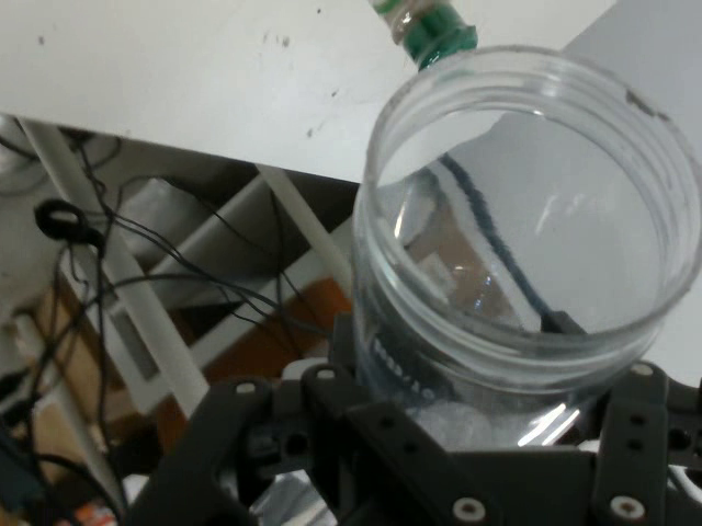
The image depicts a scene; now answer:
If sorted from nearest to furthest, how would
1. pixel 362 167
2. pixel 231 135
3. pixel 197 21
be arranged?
pixel 197 21
pixel 231 135
pixel 362 167

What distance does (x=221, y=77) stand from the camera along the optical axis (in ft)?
1.414

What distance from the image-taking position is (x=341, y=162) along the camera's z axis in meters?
0.659

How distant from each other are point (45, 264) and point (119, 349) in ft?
1.094

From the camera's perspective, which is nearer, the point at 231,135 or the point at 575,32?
the point at 231,135

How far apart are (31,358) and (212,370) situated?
0.541 m

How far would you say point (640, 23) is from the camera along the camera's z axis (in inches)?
36.12

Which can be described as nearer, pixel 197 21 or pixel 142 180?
pixel 197 21

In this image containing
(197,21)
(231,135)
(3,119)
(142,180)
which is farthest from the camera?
(142,180)

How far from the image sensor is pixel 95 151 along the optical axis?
4.246ft

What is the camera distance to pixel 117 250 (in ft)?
2.694

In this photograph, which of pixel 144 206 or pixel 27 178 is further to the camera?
pixel 144 206

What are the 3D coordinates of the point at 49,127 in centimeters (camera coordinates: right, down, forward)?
(-40.4, -18.1, 89.8)

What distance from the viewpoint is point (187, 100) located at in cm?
43.0

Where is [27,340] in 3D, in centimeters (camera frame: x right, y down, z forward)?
(-78.4, 19.0, 162.3)

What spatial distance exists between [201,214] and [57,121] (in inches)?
49.93

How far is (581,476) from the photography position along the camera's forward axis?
0.364 ft

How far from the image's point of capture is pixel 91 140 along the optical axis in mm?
1257

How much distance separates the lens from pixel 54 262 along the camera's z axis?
1565 millimetres

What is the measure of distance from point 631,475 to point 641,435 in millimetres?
13

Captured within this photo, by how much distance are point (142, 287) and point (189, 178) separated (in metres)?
0.775

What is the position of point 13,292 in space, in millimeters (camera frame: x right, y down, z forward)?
(-790, 70, 1567)

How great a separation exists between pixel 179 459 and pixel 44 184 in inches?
52.58
